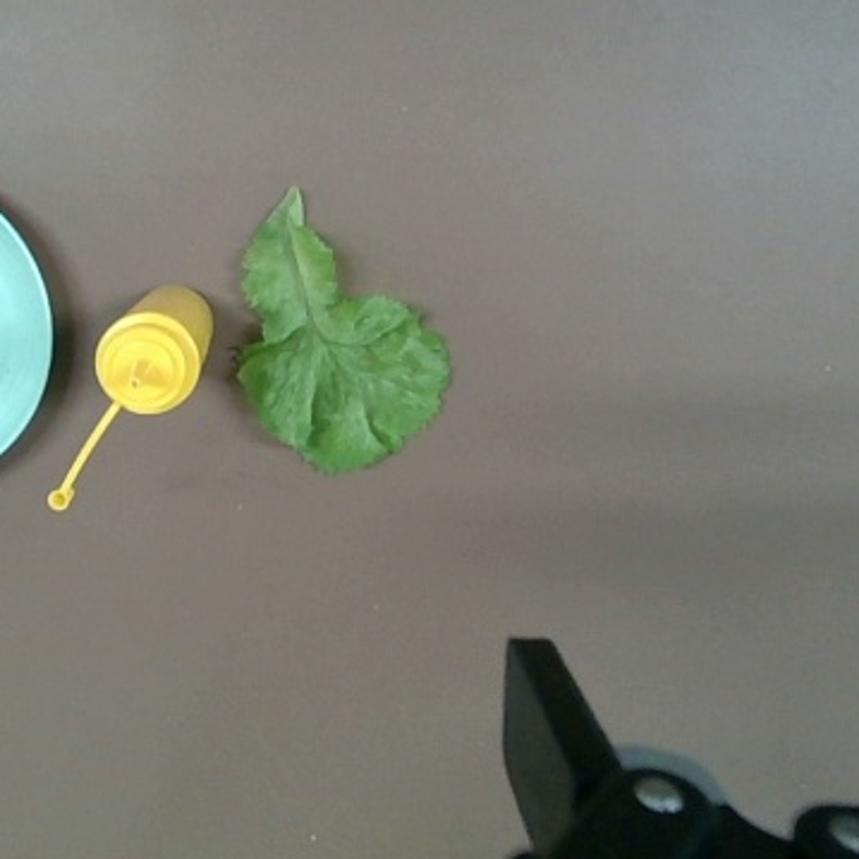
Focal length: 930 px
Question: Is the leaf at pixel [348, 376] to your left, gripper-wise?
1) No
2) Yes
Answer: 1

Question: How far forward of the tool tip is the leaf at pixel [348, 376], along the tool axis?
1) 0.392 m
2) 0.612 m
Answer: 1

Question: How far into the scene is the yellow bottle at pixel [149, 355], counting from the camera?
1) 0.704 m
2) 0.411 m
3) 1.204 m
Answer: 2

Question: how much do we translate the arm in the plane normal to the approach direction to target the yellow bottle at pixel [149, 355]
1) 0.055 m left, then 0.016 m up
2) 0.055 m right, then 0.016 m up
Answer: 1

